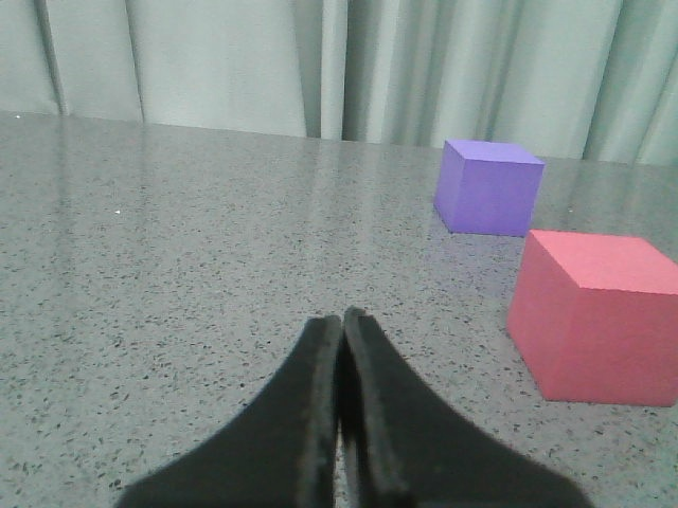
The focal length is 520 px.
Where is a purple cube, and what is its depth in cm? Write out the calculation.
Position in the image: (488, 182)
Endpoints: (438, 180), (535, 196)
Span in the image = sqrt((535 - 438)**2 + (196 - 180)**2) = 98 px
Physical span ~ 7.9 cm
Distance = focal length * physical span / span in the image = 520 * 7.9 / 98 = 41.9 cm
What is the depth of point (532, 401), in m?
0.233
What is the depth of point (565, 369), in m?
0.229
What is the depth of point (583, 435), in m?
0.217
